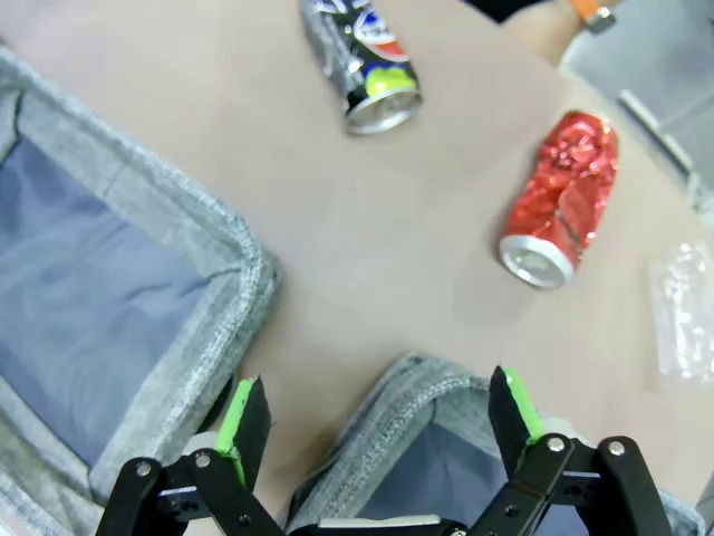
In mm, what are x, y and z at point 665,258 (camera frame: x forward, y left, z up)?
(288, -273, 17)

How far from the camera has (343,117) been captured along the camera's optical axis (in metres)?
0.268

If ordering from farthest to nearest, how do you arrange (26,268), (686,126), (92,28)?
(686,126) → (92,28) → (26,268)

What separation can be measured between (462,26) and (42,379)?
1.377 ft

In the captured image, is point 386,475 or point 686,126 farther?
point 686,126

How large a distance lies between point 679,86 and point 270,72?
179.1cm

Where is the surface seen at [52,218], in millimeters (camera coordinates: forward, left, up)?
(229, 211, 42)

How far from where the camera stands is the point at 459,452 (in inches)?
9.48

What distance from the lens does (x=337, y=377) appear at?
0.808 ft

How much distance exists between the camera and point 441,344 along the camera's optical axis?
25.6 cm

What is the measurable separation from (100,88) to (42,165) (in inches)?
2.93

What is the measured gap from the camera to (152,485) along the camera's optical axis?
0.081 m

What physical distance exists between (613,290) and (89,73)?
451mm

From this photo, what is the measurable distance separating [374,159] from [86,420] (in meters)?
0.262

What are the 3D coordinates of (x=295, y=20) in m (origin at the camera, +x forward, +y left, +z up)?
(0.274, 0.047, 0.200)

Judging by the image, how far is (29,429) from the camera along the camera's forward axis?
0.208 m

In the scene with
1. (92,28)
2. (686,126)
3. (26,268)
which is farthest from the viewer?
(686,126)

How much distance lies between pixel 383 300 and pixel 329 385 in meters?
0.062

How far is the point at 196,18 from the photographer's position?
0.872ft

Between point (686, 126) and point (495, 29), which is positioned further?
point (686, 126)

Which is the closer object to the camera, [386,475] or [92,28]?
[386,475]

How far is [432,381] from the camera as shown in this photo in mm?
176

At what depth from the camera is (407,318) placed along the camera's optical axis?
256 millimetres
